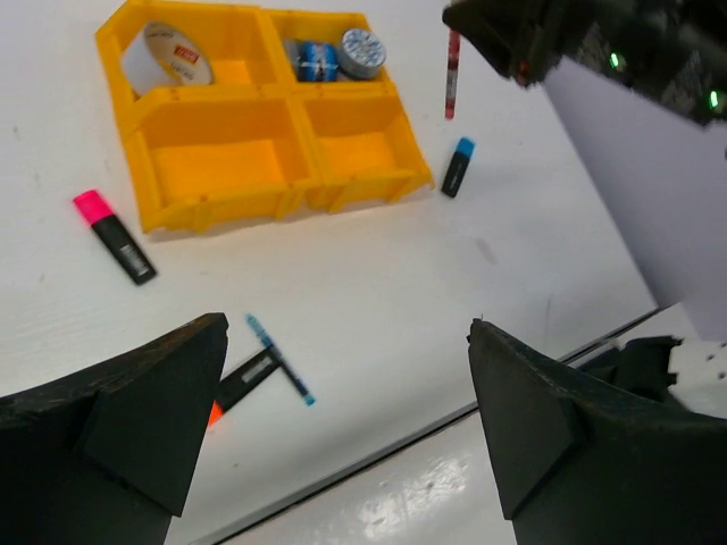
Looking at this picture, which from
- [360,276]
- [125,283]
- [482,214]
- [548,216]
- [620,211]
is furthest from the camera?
[620,211]

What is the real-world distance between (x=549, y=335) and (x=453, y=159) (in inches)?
11.18

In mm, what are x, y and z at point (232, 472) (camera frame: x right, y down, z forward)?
(-124, 186, 419)

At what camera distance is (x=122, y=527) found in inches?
3.46

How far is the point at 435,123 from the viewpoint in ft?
2.208

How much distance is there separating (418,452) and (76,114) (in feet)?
1.709

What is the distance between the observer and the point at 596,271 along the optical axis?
70.1 centimetres

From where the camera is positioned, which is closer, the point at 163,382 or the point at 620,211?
the point at 163,382

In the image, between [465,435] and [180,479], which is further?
[465,435]

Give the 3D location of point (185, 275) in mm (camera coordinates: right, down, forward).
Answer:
(-184, -1, 461)

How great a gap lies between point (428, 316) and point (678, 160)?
0.490 meters

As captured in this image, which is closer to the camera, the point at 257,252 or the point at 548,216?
the point at 257,252

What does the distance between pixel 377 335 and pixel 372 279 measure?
68 millimetres

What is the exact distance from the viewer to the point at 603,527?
70mm

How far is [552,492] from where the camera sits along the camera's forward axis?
3.28 inches

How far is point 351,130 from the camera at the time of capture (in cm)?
59.0

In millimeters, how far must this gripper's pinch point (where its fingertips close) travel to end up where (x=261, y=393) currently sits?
334

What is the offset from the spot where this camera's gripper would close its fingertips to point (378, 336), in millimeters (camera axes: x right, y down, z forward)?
(24, 53, 373)

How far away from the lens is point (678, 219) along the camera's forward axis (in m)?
0.711

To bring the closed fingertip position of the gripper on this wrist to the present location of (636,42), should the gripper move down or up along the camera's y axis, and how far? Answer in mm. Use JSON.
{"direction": "up", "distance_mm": 152}

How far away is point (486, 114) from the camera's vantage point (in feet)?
2.375

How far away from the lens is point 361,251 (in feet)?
1.807

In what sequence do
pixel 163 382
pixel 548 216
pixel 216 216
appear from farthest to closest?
pixel 548 216
pixel 216 216
pixel 163 382

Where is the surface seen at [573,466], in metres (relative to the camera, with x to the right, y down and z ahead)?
(0.036, 0.032, 0.075)

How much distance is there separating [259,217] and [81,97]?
0.754ft

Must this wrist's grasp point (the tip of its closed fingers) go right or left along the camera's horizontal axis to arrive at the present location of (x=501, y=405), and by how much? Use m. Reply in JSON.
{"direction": "right", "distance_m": 0.041}

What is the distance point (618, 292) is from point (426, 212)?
13.84 inches
